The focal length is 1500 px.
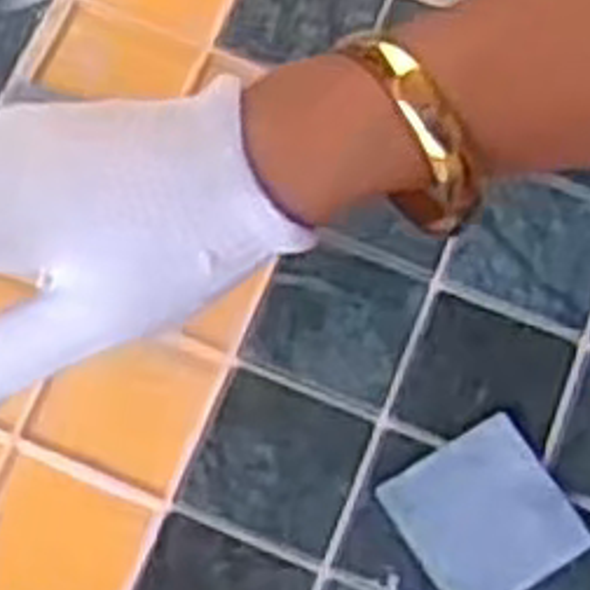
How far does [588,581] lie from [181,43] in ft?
0.748

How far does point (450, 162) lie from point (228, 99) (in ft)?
0.210

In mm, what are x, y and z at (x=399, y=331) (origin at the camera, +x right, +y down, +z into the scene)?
(34, 12, 497)

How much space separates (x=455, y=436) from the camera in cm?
48.4

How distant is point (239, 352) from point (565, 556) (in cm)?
11.8

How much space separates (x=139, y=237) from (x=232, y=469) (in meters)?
0.108

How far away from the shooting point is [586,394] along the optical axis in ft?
1.618

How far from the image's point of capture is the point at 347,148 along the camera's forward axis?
15.83 inches

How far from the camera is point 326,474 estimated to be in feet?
1.557

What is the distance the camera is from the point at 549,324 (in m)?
0.504

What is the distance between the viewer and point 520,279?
50.8 cm

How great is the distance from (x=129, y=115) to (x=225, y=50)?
0.413 ft

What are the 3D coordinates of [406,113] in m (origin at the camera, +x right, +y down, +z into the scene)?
(0.030, -0.049, 0.407)

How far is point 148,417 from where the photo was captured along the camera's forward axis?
19.05 inches

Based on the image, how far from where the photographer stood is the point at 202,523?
46.4 centimetres

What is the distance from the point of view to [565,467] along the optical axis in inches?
19.06

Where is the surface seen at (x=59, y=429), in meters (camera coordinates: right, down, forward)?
(-0.075, 0.043, 0.477)

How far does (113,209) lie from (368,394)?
13.3 cm
